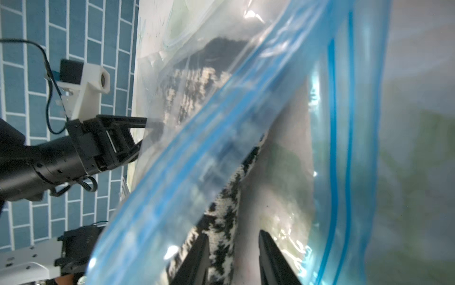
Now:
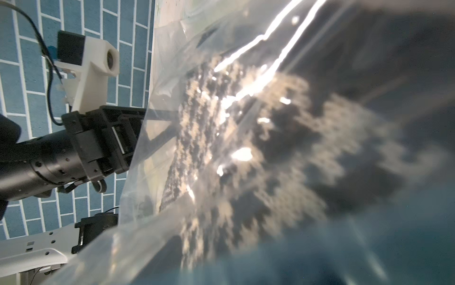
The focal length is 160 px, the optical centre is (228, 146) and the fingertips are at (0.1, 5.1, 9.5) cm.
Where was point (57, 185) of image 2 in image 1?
[54, 185]
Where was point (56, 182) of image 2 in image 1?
[53, 182]
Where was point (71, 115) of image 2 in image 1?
[73, 122]
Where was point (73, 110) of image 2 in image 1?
[74, 119]
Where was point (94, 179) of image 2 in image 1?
[90, 173]
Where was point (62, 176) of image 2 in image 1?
[60, 175]
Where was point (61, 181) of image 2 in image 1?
[58, 181]
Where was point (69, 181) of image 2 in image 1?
[64, 181]
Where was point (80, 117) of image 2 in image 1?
[81, 124]
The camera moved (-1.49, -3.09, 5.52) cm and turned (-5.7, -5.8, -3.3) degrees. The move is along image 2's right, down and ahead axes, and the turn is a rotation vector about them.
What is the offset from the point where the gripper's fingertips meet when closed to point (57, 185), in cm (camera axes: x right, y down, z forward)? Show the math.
Same point in image 1: (54, 185)
Lens distortion: small
With the camera's turn undone = (54, 185) rotated by (5.7, 5.8, 3.3) degrees = (87, 157)
Disparity in x = 87 - 57 = 30 px
Pixels from centre = 87 - 228 = -141 px
Depth = (focal length * move right - pixels from centre * move ahead) / disparity = (160 * (-1.49) - (-141) * 5.52) / 30 = (-238.4 - (-778.32)) / 30 = 539.92 / 30 = 18.0 cm
Right of the camera: about -19.3 cm
Down from the camera: about 4.0 cm
From the fingertips = (right, down, depth) - fingertips = (-19.3, 4.0, 18.0) - (0.1, 5.1, 9.5) = (-19.4, -1.1, 8.5) cm
Is that point where the fingertips would close? no
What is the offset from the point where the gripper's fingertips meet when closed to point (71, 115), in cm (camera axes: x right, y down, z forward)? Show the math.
Same point in image 1: (73, 122)
Lens distortion: small
With the camera's turn undone = (73, 122) rotated by (5.7, 5.8, 3.3) degrees = (101, 100)
Disparity in x = 101 - 71 = 30 px
Pixels from centre = 101 - 228 = -127 px
Depth = (focal length * move right - pixels from centre * move ahead) / disparity = (160 * (-1.49) - (-127) * 5.52) / 30 = (-238.4 - (-701.04)) / 30 = 462.64 / 30 = 15.4 cm
Right of the camera: about -15.2 cm
Down from the camera: about -2.8 cm
From the fingertips = (right, down, depth) - fingertips = (-15.2, -2.8, 15.4) - (0.1, 5.1, 9.5) = (-15.3, -7.9, 5.9) cm
Is that point where the fingertips would close? no
